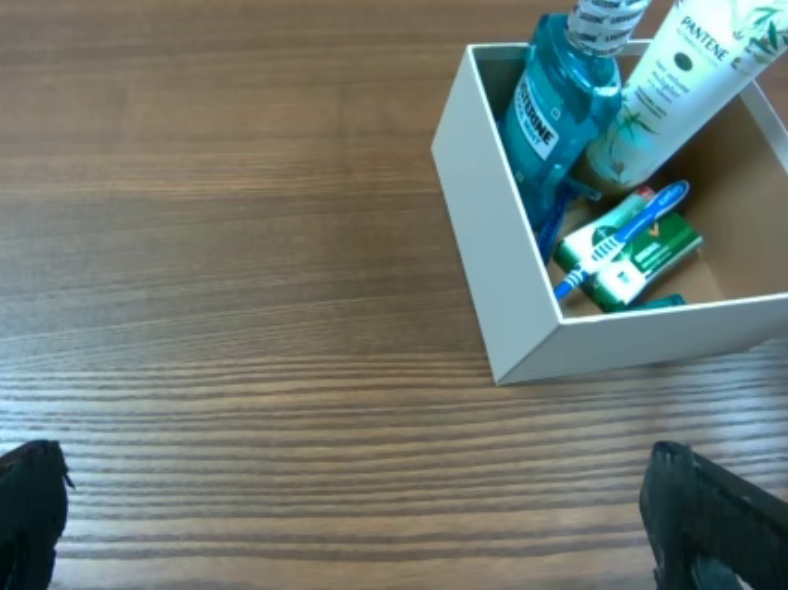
Compared with the jaws, the toothbrush near (672,195) is off to the right.
Measured left/right from the fingertips, the bottle near (565,106) sits 11.3 cm to the right.
The approach depth from the fingertips to the bottle near (565,106) is about 26.0 cm.
Along the camera's viewing axis, the toothbrush near (672,195) is 40.5 cm out.
